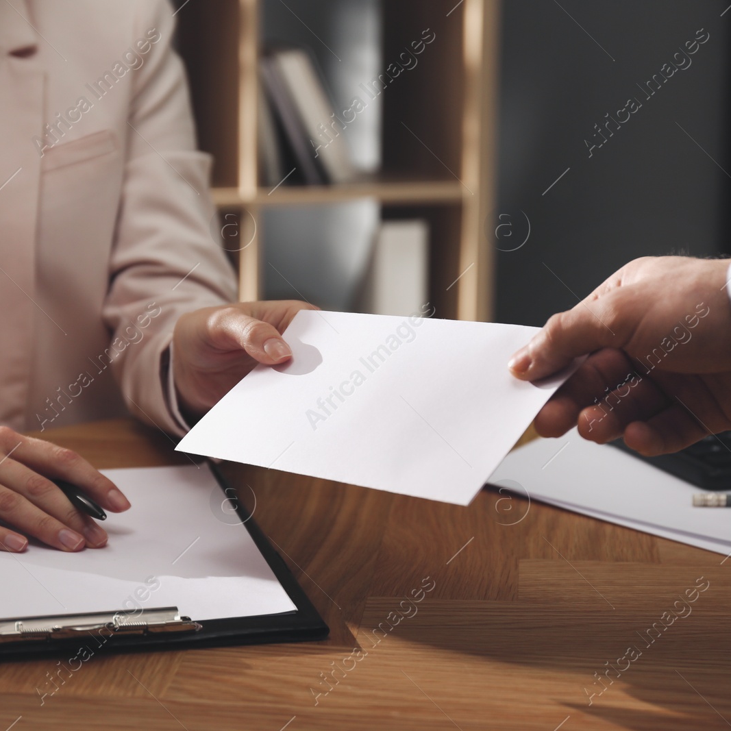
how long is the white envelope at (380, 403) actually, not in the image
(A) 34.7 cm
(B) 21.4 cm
(B)
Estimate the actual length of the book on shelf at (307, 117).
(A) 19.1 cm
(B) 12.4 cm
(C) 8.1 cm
(A)
